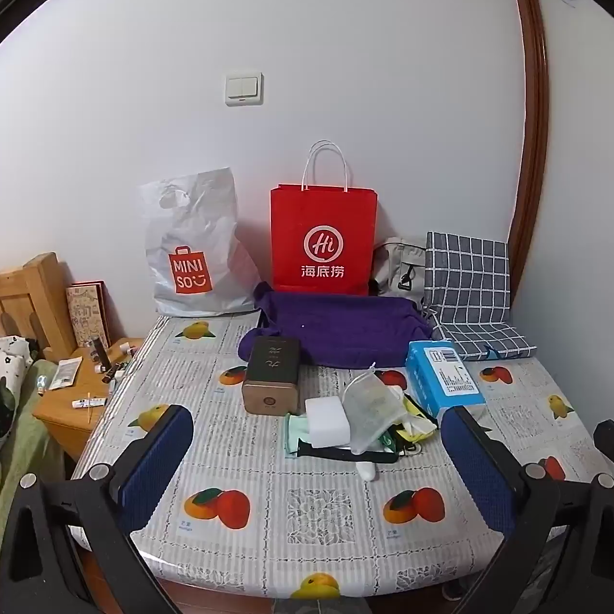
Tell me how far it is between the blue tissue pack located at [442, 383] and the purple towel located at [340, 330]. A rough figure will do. 261 millimetres
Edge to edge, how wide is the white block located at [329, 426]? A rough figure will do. 51 millimetres
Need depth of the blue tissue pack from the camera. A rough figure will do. 424 millimetres
